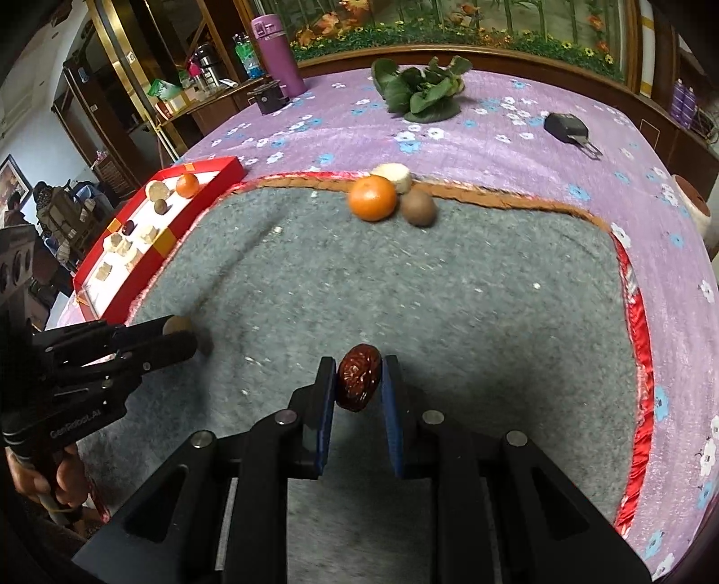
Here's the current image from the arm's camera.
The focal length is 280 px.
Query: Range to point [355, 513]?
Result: About 100 millimetres.
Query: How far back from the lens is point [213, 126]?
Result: About 1305 millimetres.
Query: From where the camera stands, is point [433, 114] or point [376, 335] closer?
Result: Point [376, 335].
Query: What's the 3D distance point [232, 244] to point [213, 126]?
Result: About 1667 millimetres.
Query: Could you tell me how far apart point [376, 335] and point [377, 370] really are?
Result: About 35 millimetres.
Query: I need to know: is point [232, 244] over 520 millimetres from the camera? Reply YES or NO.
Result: NO.
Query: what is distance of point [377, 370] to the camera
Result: About 115 millimetres.
